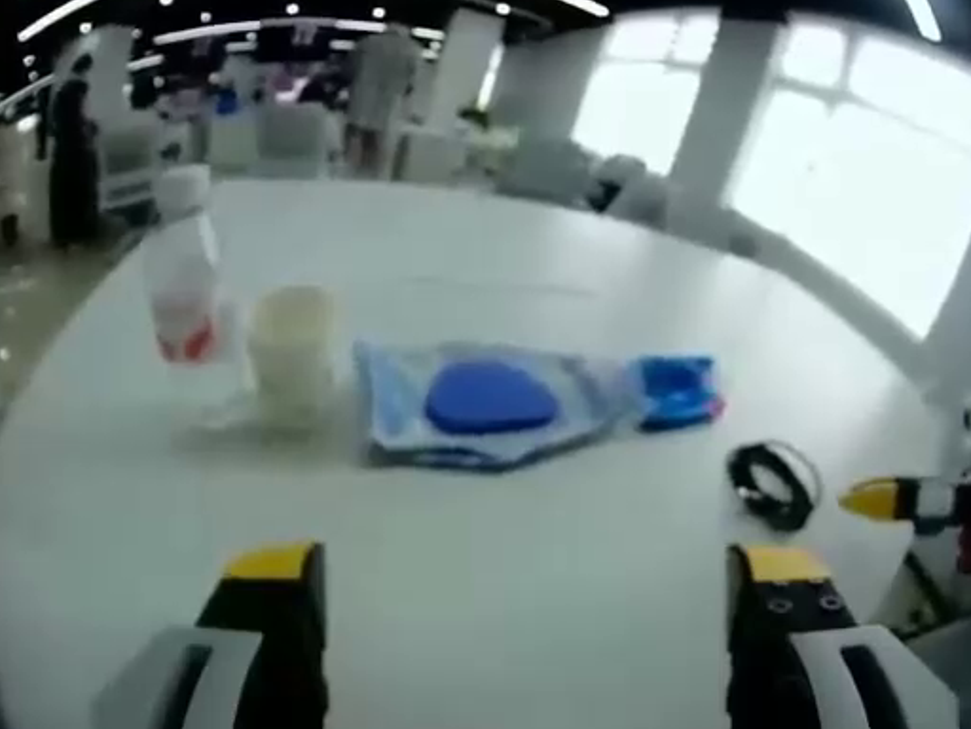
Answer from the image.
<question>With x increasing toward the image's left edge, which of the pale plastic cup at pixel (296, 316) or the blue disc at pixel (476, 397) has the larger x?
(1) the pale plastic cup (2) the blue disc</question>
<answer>(1) the pale plastic cup</answer>
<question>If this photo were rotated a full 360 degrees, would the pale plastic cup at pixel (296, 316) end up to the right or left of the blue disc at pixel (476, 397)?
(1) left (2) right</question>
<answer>(1) left</answer>
